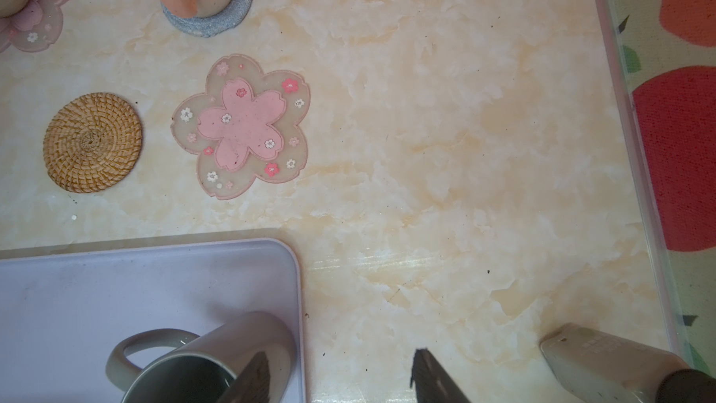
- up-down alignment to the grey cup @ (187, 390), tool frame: down 11 cm
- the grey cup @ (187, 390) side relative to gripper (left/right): left
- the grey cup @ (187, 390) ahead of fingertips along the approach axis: 6 cm
